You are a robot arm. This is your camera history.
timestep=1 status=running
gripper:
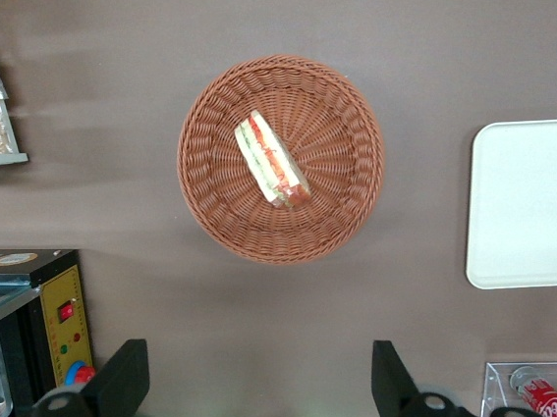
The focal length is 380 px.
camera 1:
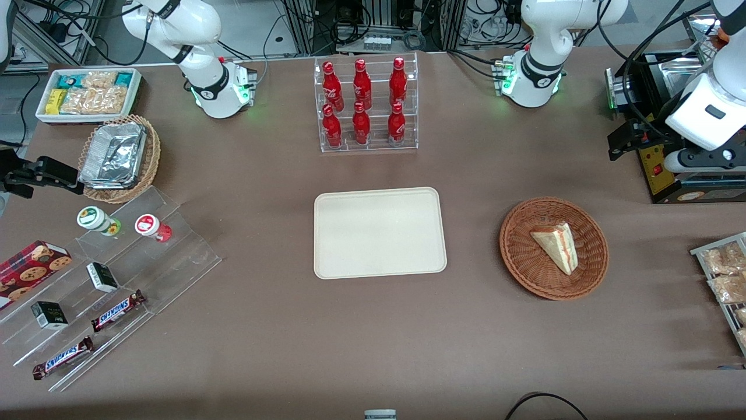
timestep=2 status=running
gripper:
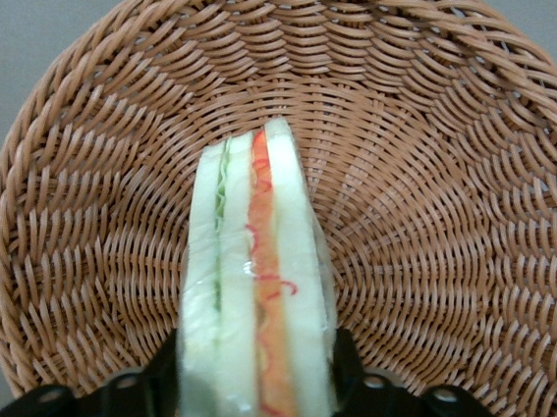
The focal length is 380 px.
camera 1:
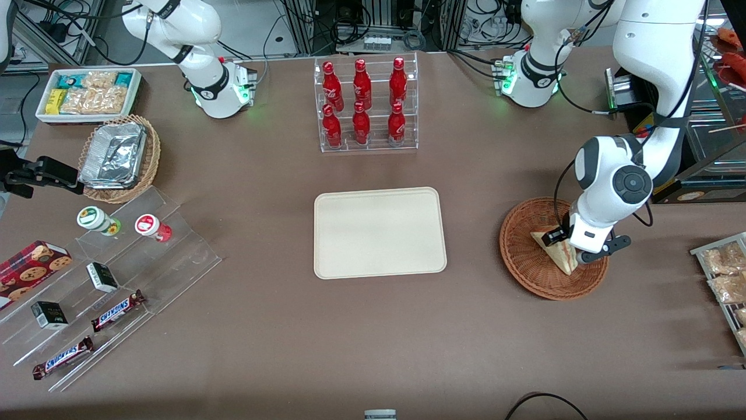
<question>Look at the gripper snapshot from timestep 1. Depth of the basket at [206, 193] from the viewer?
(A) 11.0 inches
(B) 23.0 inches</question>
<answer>(B) 23.0 inches</answer>
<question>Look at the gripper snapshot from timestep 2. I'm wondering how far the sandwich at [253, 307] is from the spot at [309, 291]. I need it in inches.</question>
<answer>0.8 inches</answer>
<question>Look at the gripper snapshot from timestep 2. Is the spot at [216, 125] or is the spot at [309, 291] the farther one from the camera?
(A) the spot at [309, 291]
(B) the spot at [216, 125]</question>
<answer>(B) the spot at [216, 125]</answer>
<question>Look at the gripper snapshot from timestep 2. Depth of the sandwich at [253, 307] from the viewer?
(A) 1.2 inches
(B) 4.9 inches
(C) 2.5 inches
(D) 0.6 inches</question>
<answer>(B) 4.9 inches</answer>
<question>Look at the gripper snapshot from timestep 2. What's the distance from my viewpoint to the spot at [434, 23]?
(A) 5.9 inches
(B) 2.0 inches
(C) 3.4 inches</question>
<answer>(A) 5.9 inches</answer>
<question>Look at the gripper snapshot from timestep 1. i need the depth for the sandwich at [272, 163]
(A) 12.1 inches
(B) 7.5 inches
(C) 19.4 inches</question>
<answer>(C) 19.4 inches</answer>
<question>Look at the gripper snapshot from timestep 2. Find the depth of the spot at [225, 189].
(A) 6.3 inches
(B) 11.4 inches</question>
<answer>(A) 6.3 inches</answer>
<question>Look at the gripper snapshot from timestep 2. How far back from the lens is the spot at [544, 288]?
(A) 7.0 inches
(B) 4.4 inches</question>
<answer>(A) 7.0 inches</answer>
